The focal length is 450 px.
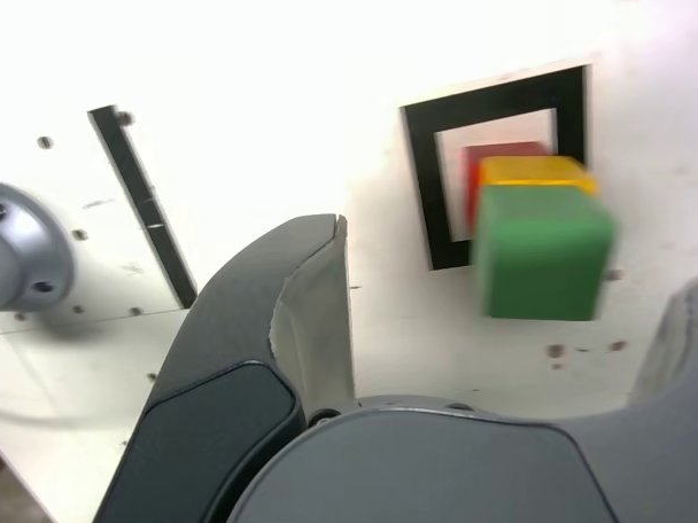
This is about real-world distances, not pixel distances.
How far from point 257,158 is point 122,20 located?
0.350ft

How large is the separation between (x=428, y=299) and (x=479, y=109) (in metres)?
0.127

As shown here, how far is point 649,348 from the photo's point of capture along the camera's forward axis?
302 mm

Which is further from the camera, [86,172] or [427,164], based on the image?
[86,172]

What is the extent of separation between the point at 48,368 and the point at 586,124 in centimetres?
45.4

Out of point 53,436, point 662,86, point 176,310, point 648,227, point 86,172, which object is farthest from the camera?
point 53,436

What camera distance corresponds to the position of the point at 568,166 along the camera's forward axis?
20.3 centimetres

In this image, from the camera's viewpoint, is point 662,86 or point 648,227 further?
point 648,227

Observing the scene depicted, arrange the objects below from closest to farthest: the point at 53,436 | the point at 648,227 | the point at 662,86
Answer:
the point at 662,86, the point at 648,227, the point at 53,436

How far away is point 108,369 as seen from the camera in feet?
1.247

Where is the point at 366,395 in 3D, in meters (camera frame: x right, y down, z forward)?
(0.014, 0.106, 0.354)

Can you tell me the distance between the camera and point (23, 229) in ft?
1.002

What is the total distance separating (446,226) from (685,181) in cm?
13.4

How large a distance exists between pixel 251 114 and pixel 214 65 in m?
0.033

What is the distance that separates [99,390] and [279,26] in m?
0.341

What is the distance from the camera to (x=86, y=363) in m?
0.380

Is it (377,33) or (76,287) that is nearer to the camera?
(377,33)

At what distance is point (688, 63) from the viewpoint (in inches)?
8.91

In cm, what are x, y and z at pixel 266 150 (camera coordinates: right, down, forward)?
(-5.0, -6.8, 27.4)

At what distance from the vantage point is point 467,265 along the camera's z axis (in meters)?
0.292

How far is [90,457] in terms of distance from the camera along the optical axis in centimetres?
44.1

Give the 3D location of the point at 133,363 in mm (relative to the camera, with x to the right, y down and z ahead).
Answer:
(-181, 85, 372)

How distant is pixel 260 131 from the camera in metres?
0.269
